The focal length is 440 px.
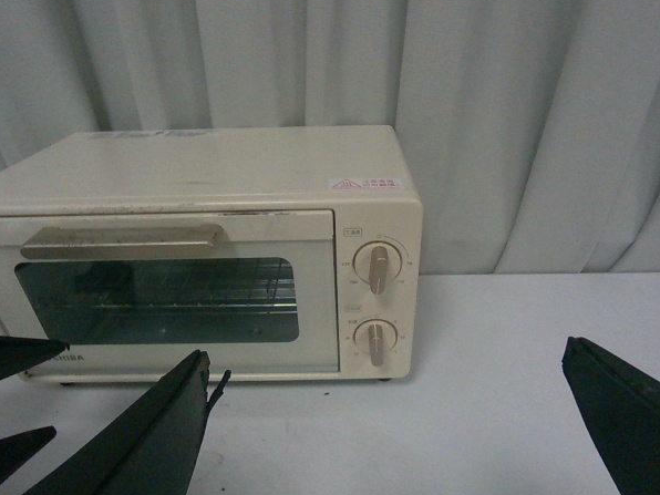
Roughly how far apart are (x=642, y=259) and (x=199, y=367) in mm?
636

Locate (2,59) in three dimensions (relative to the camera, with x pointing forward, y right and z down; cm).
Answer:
(45.2, -33.4, -19.2)

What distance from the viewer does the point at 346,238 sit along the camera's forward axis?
0.311 meters

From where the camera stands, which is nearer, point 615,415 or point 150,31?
point 615,415

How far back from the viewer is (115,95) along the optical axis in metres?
0.502

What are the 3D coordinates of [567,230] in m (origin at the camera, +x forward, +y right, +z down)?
(0.535, 0.291, -0.020)

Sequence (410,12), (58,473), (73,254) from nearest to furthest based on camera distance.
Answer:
1. (58,473)
2. (73,254)
3. (410,12)

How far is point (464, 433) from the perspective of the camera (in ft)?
1.201

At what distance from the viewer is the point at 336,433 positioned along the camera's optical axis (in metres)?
0.368

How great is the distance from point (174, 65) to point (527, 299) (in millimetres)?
480

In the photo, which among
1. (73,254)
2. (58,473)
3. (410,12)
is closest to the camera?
(58,473)

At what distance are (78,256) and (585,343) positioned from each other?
30.8 cm

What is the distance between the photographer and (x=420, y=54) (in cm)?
43.3

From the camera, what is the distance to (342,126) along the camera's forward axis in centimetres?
48.0

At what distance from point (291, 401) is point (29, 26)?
44.6 centimetres

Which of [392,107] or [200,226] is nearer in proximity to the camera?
[200,226]

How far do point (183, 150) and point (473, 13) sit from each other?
0.306m

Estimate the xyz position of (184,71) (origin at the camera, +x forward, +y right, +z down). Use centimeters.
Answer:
(47.1, -15.5, -18.8)

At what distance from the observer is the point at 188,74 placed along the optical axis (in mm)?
474

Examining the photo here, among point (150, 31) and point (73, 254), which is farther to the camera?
point (150, 31)

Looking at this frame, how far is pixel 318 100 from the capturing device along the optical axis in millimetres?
473

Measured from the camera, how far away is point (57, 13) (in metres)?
0.444

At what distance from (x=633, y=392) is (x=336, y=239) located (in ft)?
0.800
